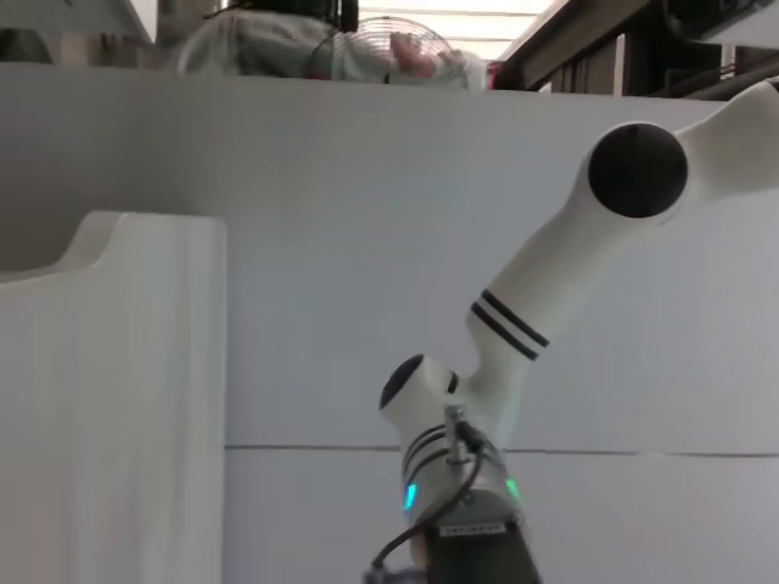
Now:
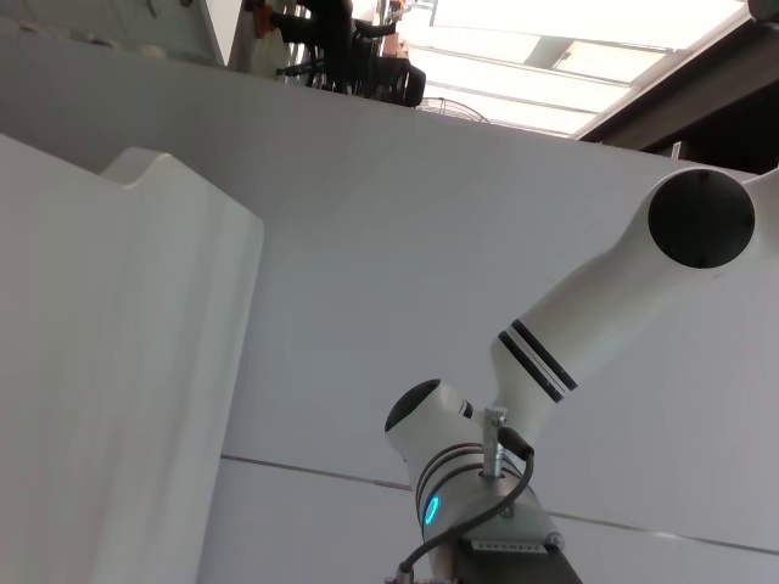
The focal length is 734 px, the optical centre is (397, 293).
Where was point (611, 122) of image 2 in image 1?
[554, 21]
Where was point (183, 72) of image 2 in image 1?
[116, 79]
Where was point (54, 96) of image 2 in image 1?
out of view
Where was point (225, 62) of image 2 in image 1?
[152, 37]
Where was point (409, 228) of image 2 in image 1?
[370, 201]
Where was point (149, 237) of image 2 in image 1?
[123, 299]
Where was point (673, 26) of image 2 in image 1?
out of view
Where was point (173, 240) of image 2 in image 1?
[145, 287]
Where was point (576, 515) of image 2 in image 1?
[568, 446]
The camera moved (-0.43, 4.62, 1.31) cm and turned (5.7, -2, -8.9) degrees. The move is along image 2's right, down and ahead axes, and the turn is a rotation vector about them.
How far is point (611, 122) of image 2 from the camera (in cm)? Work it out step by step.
Same point in image 1: (554, 21)
Lens distortion: small
With the camera's turn undone = (554, 21) rotated by (-5.7, 2, 8.9) degrees = (610, 128)
Disparity in y = 128 - 122 = 6 px, too small to triangulate
Depth by eye: about 534.5 cm
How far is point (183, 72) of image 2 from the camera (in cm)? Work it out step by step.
Same point in image 1: (116, 79)
Lens distortion: small
With the camera's turn undone = (116, 79) rotated by (-5.7, 2, 8.9) degrees = (181, 121)
Disparity in y = 121 - 72 = 49 px
Pixels from centre = 121 - 293 = -172 px
Depth = (focal length * move down - pixels from centre * move ahead) / disparity = (734 * 4.62 - (-172) * 1.31) / 49 = (3391.08 - (-225.32)) / 49 = 3616.4 / 49 = 73.8 cm
